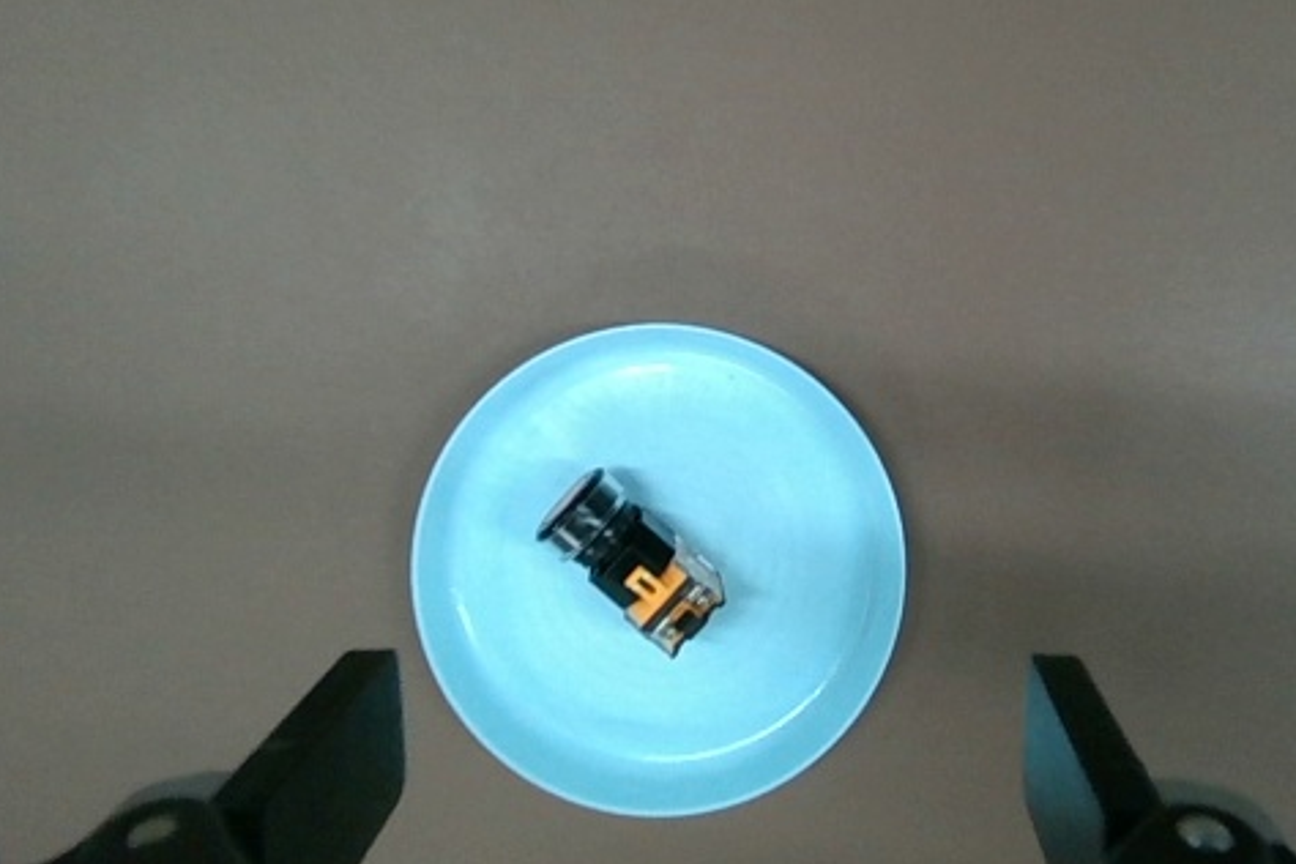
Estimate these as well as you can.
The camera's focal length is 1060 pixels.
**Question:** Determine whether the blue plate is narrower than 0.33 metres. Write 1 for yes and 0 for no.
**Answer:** 1

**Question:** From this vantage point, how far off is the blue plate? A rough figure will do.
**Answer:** It's roughly 0.41 metres from the lens.

